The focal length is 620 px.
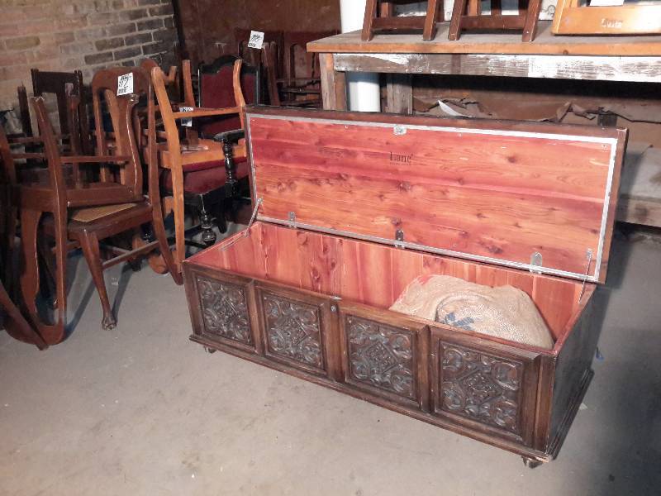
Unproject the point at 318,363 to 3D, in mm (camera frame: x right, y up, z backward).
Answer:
(-38, -364, -1956)

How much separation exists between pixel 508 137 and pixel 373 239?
2.01ft

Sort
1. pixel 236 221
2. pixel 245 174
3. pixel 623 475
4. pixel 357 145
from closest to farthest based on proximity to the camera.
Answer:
1. pixel 623 475
2. pixel 357 145
3. pixel 245 174
4. pixel 236 221

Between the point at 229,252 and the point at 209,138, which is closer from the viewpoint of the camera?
the point at 229,252

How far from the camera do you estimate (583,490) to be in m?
1.64

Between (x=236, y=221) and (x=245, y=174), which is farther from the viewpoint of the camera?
(x=236, y=221)

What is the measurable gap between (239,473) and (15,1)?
375 cm

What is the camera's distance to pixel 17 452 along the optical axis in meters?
1.92

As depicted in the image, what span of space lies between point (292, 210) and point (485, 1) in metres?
1.49

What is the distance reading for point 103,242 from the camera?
3.18 metres

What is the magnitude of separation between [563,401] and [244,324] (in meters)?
1.01

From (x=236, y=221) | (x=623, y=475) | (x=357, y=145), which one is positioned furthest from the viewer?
(x=236, y=221)

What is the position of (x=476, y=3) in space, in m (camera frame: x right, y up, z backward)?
(0.61, 1.02, -2.58)

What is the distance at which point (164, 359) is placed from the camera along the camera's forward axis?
2.36 meters

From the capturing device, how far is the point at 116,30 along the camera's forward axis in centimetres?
480

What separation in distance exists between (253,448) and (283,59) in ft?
12.4

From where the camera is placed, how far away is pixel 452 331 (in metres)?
1.61

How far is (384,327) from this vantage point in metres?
1.73

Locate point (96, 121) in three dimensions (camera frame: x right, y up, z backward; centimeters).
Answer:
(-109, 59, -289)

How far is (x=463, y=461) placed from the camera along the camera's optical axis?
1.75m

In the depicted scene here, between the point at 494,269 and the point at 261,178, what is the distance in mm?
968

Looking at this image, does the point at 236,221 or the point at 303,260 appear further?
the point at 236,221

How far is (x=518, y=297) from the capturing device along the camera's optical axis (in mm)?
1865
